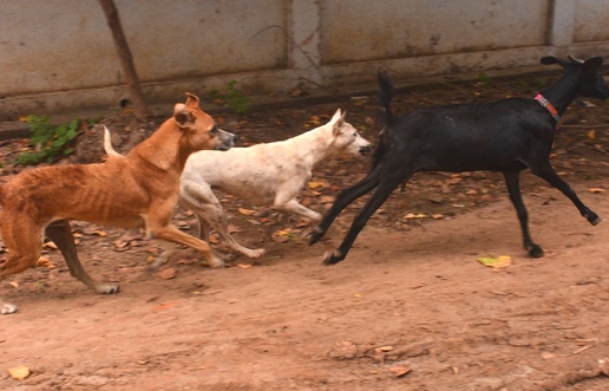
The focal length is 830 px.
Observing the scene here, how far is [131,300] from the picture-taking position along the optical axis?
246 inches

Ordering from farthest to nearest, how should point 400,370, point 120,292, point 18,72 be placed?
point 18,72
point 120,292
point 400,370

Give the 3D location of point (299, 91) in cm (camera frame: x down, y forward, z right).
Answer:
(-135, 1075, -7)

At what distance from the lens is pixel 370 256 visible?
7.10 metres

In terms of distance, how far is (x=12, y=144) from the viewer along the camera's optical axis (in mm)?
8838

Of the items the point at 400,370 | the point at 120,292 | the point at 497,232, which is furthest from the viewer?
the point at 497,232

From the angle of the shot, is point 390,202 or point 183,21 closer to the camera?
point 390,202

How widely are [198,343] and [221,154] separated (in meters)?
2.02

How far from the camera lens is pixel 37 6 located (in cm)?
913

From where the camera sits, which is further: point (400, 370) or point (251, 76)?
point (251, 76)

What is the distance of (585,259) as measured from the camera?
668 cm

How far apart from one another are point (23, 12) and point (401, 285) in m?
5.48

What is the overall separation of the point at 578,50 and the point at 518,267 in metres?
7.56

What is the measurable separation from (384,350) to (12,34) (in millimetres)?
5977

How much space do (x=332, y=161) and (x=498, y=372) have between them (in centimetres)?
414

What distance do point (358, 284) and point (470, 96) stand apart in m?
5.54

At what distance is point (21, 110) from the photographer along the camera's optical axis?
9.24 m

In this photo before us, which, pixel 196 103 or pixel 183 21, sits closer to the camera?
pixel 196 103

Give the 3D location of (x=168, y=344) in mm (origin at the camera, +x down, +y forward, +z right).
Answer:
(951, 5319, -873)

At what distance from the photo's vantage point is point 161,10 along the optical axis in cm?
981

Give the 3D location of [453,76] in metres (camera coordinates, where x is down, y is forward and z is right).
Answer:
(-1.70, 11.90, 2.13)

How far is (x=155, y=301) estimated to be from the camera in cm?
621

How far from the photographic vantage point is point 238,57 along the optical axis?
410 inches
